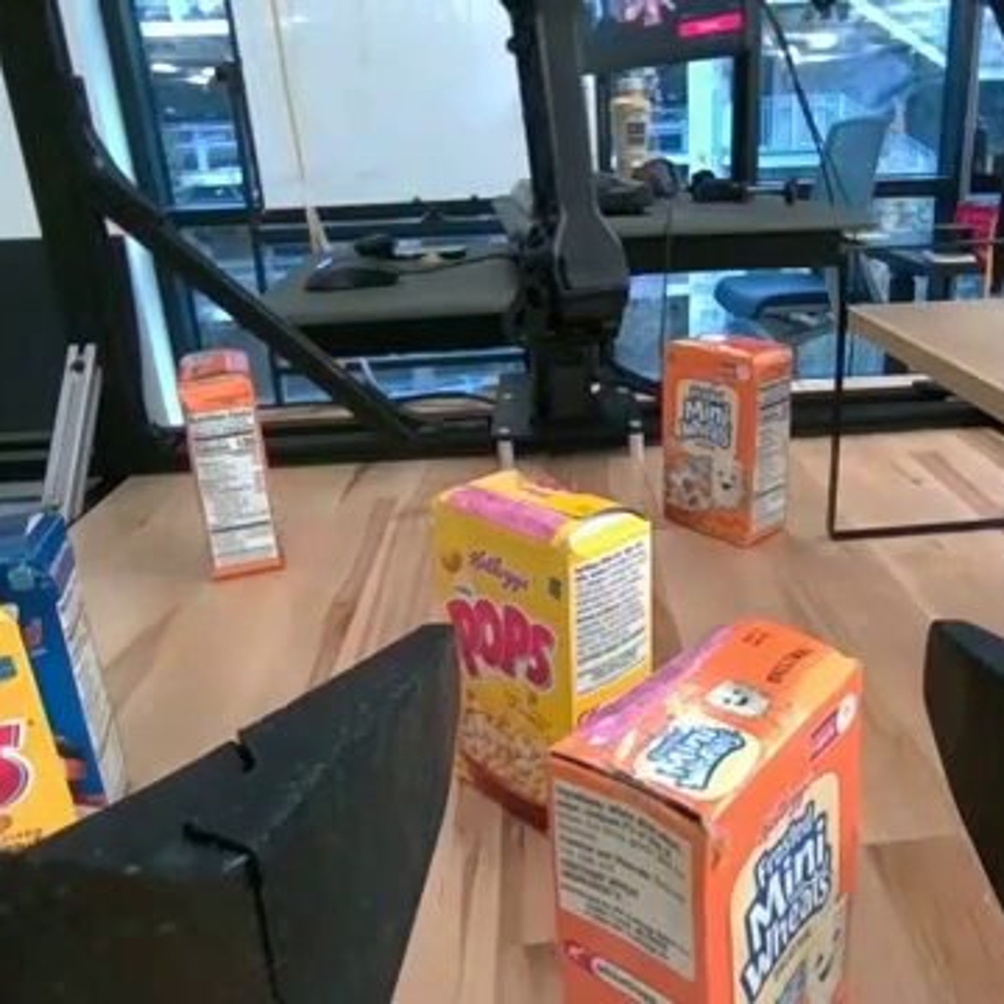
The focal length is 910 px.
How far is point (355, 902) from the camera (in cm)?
7.6
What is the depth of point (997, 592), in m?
0.508
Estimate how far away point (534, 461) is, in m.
0.734
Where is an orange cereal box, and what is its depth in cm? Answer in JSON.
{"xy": [218, 394], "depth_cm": 51.2}
